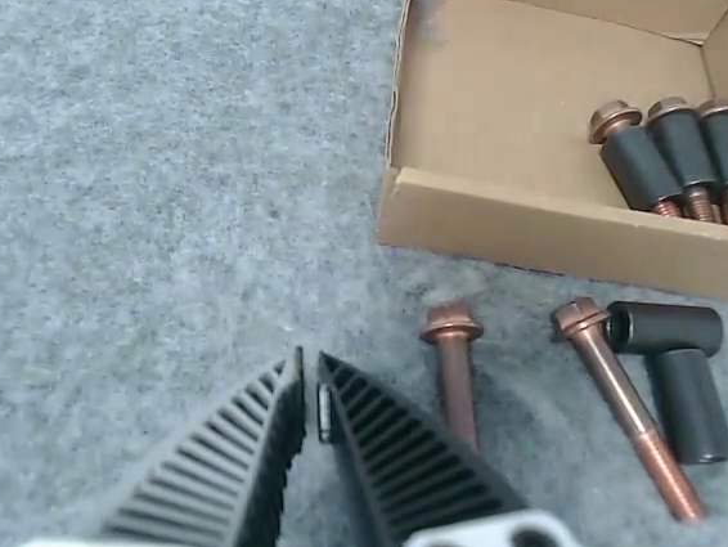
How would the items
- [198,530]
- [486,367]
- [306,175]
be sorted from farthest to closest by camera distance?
[306,175] > [486,367] > [198,530]

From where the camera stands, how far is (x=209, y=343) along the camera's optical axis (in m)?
0.184

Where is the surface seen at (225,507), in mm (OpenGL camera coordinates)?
(-19, -33, -81)

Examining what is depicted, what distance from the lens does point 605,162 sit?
0.235 m

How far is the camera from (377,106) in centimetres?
24.1

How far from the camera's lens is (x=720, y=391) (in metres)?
0.196

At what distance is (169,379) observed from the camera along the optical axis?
177 mm

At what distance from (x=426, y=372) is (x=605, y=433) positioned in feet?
0.195

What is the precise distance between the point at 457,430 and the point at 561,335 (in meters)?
0.050

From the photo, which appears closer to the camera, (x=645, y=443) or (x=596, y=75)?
(x=645, y=443)

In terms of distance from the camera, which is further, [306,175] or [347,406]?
[306,175]

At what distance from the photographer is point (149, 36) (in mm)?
246

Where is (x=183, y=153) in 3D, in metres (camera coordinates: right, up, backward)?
(-0.068, 0.045, -0.219)

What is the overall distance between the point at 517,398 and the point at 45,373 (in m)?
0.145

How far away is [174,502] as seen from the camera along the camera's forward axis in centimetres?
8.4

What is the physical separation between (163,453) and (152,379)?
90 millimetres

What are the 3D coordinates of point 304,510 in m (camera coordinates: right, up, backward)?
(-0.017, -0.067, -0.164)

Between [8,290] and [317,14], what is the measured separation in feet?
0.563

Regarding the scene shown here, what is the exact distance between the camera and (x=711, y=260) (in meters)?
0.189

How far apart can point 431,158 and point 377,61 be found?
0.059 m

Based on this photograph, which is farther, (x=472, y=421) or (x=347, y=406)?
(x=472, y=421)

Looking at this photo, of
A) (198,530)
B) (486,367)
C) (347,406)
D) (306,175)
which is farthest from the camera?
(306,175)

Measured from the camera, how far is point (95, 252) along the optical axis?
0.195 metres
